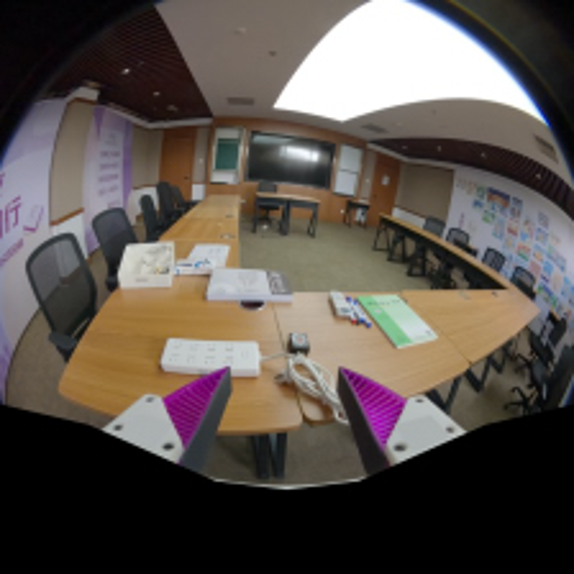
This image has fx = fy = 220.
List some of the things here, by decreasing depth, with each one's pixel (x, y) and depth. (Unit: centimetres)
1. wooden door: [385, 183]; 602.7 cm
2. black display screen: [293, 160]; 509.3 cm
3. wooden door: [178, 149]; 436.5 cm
4. black office chair: [270, 206]; 428.5 cm
5. wooden desk: [262, 198]; 384.1 cm
6. black office chair: [434, 226]; 380.8 cm
7. black office chair: [442, 278]; 286.0 cm
8. black office chair: [167, 211]; 234.2 cm
9. black office chair: [155, 226]; 194.3 cm
10. black office chair: [111, 229]; 118.7 cm
11. thick white book: [257, 285]; 76.6 cm
12. green book: [390, 313]; 73.3 cm
13. white box: [144, 265]; 70.2 cm
14. wooden desk: [334, 342]; 59.1 cm
15. white power strip: [180, 354]; 43.5 cm

